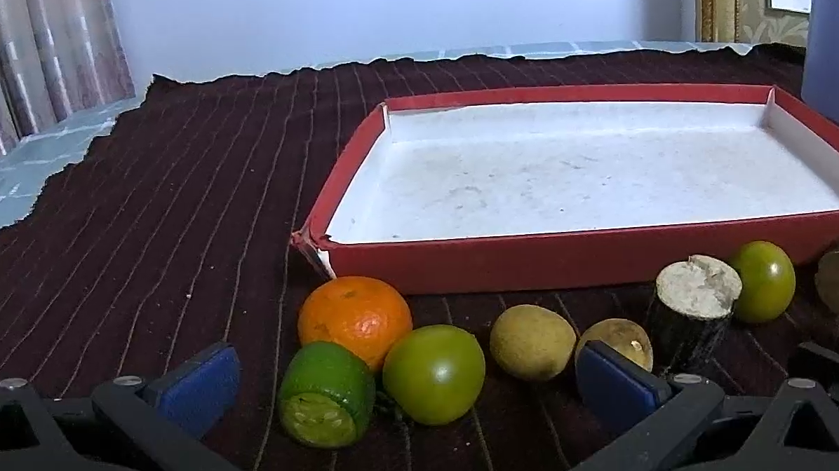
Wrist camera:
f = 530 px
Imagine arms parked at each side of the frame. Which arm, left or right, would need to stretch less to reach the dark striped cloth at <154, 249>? Left.
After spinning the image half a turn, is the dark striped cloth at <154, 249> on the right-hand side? Yes.
